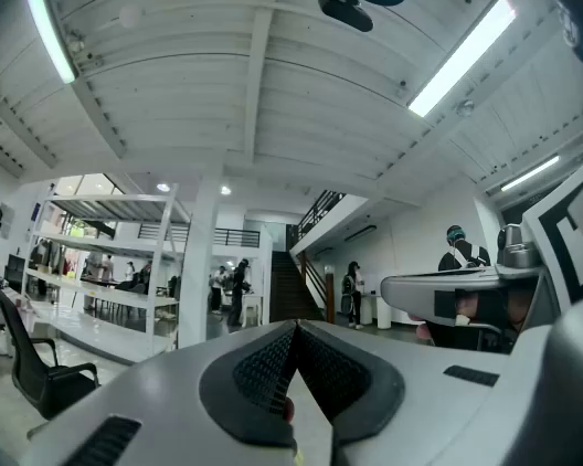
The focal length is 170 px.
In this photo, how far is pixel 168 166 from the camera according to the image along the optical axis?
1821 millimetres

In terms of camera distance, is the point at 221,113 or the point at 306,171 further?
the point at 306,171

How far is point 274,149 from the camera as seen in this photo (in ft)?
6.61

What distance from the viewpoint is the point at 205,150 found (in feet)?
6.38

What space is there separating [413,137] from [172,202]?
2647 millimetres

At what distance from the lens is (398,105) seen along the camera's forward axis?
1.28 m

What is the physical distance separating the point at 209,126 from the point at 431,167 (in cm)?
306.1

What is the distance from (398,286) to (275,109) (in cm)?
191.0

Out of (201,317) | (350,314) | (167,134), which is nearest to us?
(201,317)

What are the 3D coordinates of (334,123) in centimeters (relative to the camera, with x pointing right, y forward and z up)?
(45.5, 160.7, 119.8)

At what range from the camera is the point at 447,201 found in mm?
2256

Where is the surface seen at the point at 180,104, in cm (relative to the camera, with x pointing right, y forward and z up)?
(-115.1, 131.1, 134.4)

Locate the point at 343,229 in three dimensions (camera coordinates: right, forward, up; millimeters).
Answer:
(1378, 4278, 106)

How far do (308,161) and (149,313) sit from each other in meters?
2.36

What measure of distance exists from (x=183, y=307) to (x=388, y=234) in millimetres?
3898

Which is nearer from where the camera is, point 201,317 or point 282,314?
point 201,317

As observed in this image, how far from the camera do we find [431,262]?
8.069 ft

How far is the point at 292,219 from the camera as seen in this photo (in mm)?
7452

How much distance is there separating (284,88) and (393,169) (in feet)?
5.94

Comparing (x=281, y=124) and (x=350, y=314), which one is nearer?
(x=281, y=124)

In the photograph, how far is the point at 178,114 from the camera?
141.7cm

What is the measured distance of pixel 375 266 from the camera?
3680 mm

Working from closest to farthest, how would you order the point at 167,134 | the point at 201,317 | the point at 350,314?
the point at 201,317
the point at 167,134
the point at 350,314
